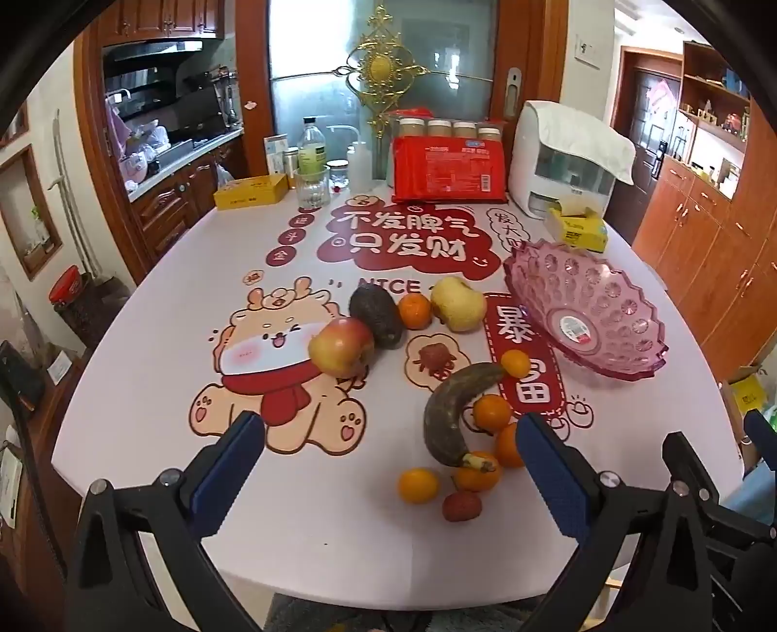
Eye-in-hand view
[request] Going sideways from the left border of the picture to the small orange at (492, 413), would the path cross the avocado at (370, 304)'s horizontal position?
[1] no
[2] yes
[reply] 2
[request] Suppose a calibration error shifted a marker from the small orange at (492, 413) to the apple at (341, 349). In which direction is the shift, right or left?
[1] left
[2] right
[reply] 1
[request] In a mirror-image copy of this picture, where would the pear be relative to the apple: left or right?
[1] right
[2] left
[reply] 2
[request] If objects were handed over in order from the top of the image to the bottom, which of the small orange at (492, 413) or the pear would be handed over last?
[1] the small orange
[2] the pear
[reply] 1
